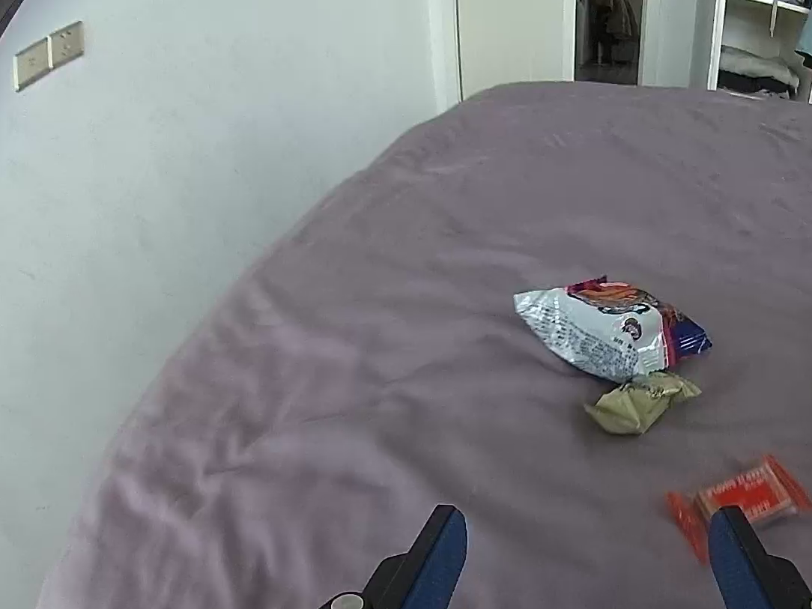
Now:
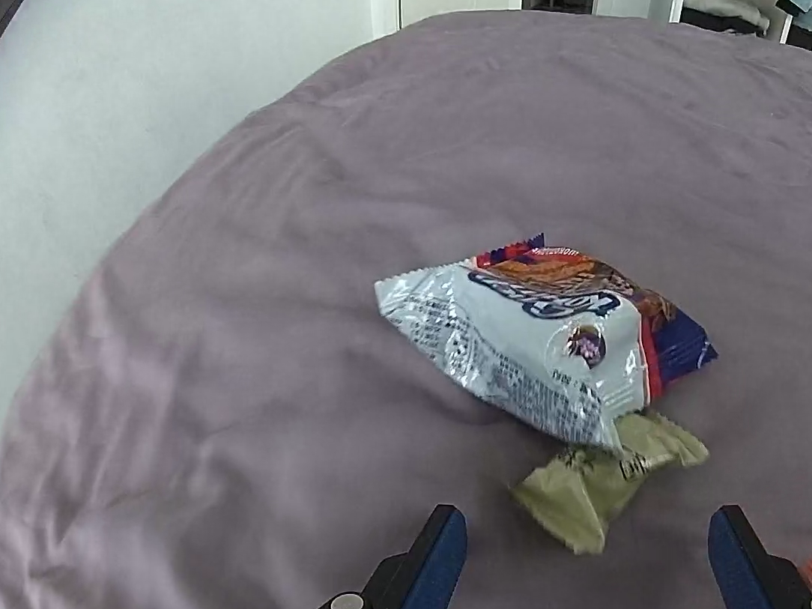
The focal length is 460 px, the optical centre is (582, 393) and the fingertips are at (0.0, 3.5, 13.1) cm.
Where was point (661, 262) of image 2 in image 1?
[681, 292]
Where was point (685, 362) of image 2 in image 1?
[691, 347]
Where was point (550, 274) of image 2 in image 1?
[611, 296]
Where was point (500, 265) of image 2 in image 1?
[581, 292]
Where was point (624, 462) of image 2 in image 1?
[651, 391]
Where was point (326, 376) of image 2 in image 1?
[472, 350]
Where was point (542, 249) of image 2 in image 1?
[606, 283]
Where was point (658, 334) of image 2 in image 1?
[673, 328]
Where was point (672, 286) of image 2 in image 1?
[685, 305]
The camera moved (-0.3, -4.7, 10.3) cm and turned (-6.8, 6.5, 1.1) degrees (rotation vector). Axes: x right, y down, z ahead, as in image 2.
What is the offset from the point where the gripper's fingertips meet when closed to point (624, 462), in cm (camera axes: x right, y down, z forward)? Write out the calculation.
Match in image 1: (651, 391)
Lens distortion: small
With the camera's turn undone = (651, 391) rotated by (6.8, -6.5, -1.1) degrees = (598, 336)
Parallax in y = 336 - 462 = -126 px
Pixels from centre = 336 - 393 = -57 px
Depth = (focal length × move down - pixels from centre × move ahead) / parallax = (460 × (-4.7) - (-57) × 10.3) / (-126) = (-2162 - (-587.1)) / (-126) = -1574.9 / (-126) = 12.5 cm
Right of the camera = (x - centre x) × depth / focal length = (624 - 582) × 12.5 / 460 = 1.1 cm
Down from the camera = (y - centre y) × depth / focal length = (462 - 393) × 12.5 / 460 = 1.9 cm
From the fingertips = (right, down, depth) - fingertips = (1.1, 1.9, 12.5) - (0.0, 3.5, 13.1) = (1.1, -1.6, -0.6) cm
Would closing now pinch that exact spot? maybe
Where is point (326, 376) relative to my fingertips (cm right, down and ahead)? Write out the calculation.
Match in image 1: (472, 350)
Lens distortion: too large to triangulate
Depth by eye ≈ 13.8 cm
Right of the camera ≈ -8.7 cm
Down from the camera ≈ -0.6 cm
From the fingertips = (right, down, depth) - fingertips = (-8.7, -0.6, 13.8) - (0.0, 3.5, 13.1) = (-8.7, -4.1, 0.7) cm
Would closing now pinch that exact spot? no
